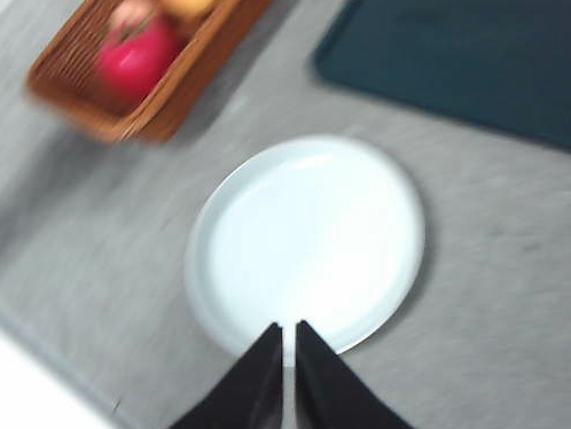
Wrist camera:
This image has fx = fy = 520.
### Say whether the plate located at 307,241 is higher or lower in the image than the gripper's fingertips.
The plate located at 307,241 is higher in the image.

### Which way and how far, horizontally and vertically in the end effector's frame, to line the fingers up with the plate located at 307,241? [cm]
You'd move 1.6 cm to the right and 9.5 cm down.

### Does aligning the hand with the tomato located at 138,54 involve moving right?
No.

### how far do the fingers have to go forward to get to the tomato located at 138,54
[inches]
Close to 16.4 in.

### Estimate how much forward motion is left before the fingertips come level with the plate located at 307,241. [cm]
Still 26.7 cm.

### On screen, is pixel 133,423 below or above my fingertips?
Pixel 133,423 appears below the fingertips in the image.

